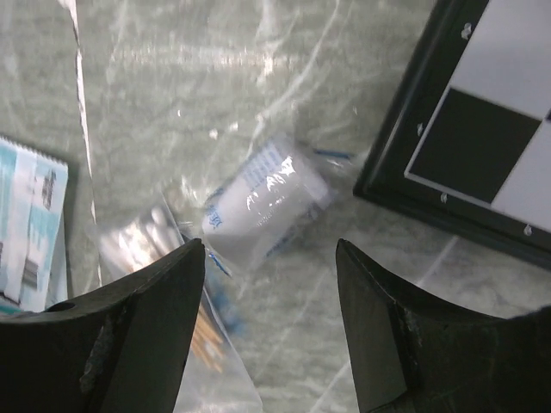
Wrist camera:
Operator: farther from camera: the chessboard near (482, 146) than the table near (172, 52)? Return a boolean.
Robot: false
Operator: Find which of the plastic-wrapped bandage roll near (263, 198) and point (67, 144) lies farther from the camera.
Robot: point (67, 144)
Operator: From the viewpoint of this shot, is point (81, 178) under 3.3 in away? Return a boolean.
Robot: false
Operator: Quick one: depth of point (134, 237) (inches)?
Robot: about 7.1 in
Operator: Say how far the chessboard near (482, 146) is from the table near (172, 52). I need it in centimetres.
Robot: about 13.6 cm
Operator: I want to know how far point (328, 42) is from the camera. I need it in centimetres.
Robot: about 14.1 cm
